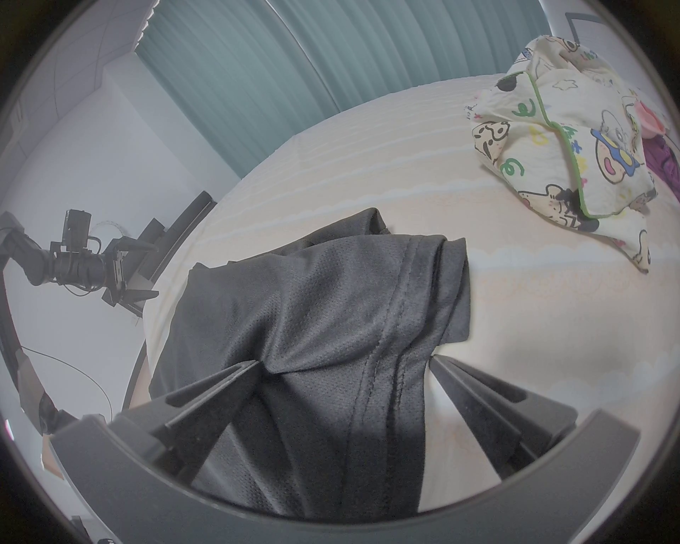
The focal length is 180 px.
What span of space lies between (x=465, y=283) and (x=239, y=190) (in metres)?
0.807

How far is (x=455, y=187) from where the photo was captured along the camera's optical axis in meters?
0.129

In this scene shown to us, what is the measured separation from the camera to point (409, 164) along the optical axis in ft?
0.595

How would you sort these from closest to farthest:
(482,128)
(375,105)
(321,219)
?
(482,128), (321,219), (375,105)

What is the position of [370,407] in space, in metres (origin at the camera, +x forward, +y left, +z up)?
(0.068, -0.014, -0.059)

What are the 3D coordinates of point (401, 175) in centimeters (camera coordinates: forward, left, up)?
(17.5, -6.5, 10.3)

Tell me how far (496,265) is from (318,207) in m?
0.187

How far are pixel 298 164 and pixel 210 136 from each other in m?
2.269

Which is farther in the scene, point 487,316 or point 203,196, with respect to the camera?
point 203,196

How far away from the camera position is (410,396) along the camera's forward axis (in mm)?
70

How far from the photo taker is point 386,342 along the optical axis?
0.076 m

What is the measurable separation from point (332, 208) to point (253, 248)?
0.399 feet

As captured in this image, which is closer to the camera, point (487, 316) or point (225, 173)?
point (487, 316)

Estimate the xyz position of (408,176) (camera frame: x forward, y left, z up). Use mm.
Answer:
(167, -70, 97)

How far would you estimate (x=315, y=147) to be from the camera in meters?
0.445

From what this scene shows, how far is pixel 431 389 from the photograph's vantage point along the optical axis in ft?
0.224

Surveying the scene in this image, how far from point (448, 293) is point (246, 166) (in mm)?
2523

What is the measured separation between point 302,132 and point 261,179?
767mm

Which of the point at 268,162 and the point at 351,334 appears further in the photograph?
the point at 268,162

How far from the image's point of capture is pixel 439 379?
0.068m

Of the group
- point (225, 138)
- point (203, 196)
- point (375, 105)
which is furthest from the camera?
point (203, 196)

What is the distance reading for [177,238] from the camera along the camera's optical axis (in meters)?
1.583

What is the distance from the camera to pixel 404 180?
0.166m
